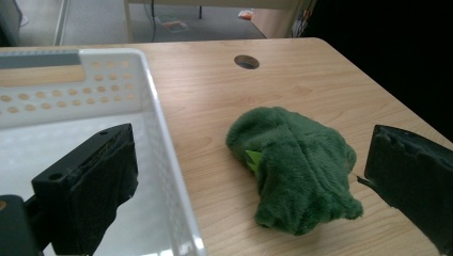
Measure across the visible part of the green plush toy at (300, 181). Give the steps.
Physical size ≈ 12.3 cm
Edges: (278, 107), (314, 226)
Size in pixels = sqrt((314 - 278)^2 + (226 - 107)^2) = 124 px
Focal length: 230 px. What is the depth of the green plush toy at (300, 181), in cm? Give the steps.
Depth = focal length * physical size / size in pixels = 230 * 12.3 / 124 = 22.8 cm
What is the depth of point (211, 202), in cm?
23.9
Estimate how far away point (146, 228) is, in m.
0.210
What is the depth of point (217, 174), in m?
0.263
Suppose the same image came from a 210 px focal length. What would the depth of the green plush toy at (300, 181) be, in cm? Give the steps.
Depth = focal length * physical size / size in pixels = 210 * 12.3 / 124 = 20.8 cm
